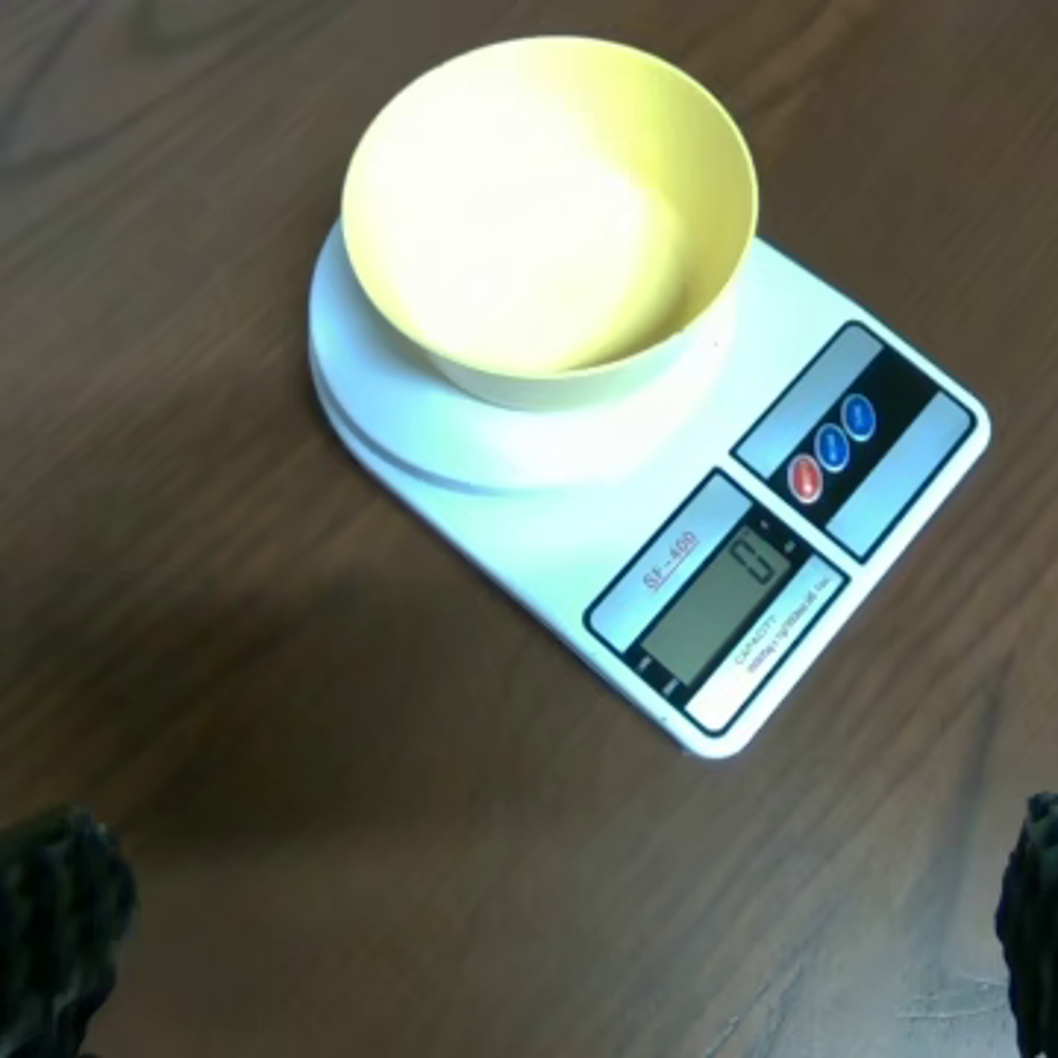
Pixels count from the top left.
Query: In the real world, how wide is the pale yellow bowl in centimeters? Use a full sentence.
Result: In reality, the pale yellow bowl is 12 cm wide.
